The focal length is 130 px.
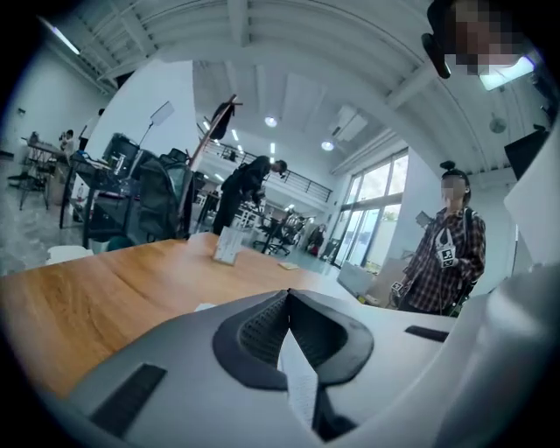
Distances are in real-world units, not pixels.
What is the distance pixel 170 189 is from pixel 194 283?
0.506 m

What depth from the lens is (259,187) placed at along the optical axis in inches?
64.43

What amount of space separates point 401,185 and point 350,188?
2.556 metres

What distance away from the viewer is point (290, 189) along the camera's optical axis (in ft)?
19.637

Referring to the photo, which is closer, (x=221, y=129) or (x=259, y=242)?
(x=221, y=129)

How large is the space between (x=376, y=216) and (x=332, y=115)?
3635mm

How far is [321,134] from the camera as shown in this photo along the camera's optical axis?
4.622 m

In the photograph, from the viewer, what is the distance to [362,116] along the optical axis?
3.115 metres

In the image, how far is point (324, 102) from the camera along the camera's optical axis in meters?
3.225

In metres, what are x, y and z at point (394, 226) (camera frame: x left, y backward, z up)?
(-2.772, -2.812, -0.062)

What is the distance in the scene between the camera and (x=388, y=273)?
2122mm

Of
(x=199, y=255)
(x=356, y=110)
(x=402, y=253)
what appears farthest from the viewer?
(x=356, y=110)

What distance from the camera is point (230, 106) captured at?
27.77 inches

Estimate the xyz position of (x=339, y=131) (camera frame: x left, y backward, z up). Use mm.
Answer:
(-1942, -4009, 3314)

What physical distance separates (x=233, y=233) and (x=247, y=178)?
3.945 feet

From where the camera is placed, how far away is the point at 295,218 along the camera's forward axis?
1.962 m

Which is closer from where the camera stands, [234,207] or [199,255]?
[199,255]
